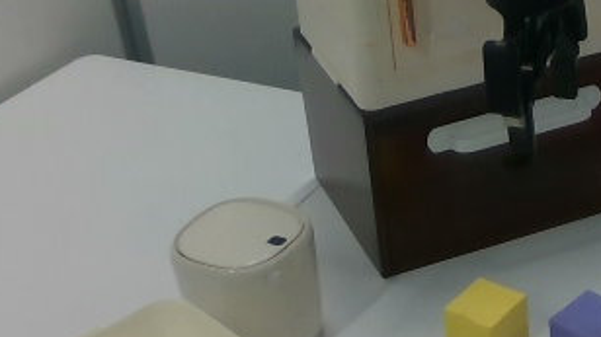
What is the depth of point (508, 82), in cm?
92.0
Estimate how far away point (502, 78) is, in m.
0.921
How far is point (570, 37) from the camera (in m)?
0.989
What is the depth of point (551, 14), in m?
0.962
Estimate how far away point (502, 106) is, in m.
0.934
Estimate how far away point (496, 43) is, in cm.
91.5
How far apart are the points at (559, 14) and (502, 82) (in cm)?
8.8
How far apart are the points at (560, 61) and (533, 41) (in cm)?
9.2
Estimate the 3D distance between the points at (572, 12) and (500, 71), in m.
0.125
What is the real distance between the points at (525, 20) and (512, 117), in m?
0.080
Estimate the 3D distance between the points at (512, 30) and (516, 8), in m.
0.020
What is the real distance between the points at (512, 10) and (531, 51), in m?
0.039
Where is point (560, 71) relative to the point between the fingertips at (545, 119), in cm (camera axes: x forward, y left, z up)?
1.9, -1.5, 4.4
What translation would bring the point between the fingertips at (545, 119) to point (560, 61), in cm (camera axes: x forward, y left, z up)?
1.4, -1.5, 5.1
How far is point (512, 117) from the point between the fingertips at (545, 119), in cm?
6.5
